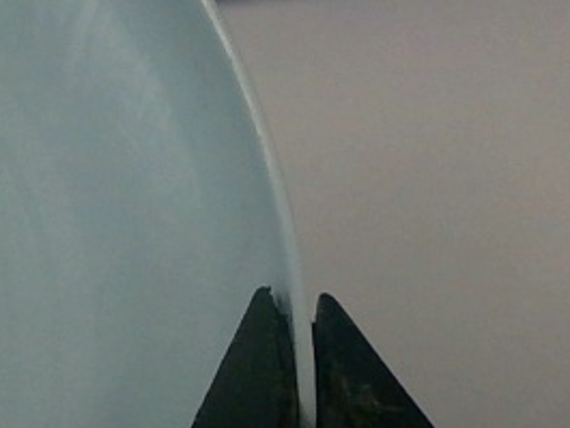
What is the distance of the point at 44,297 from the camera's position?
117 millimetres

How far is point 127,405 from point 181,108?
0.039 meters

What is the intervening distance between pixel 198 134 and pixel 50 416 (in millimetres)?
43

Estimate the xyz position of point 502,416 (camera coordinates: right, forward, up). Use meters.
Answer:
(0.059, 0.252, -0.055)

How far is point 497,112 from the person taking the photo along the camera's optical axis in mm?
300

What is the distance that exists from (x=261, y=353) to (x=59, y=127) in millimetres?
51

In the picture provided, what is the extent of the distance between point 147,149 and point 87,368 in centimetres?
3.0

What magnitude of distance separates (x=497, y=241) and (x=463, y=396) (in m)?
0.050

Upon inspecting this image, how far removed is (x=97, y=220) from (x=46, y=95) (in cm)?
2.0

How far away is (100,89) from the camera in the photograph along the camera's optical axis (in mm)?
116

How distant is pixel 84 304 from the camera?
11.6cm

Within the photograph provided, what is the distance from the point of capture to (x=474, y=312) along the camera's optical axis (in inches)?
10.49

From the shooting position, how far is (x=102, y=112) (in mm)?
116

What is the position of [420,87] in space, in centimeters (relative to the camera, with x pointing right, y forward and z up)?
(4.7, 30.9, 4.5)

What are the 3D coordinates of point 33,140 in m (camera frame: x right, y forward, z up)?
(-0.036, 0.119, 0.010)

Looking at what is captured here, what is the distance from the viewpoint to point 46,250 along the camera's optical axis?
0.118 m

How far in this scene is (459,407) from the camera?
0.254 m

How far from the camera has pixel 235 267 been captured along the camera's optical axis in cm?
10.6
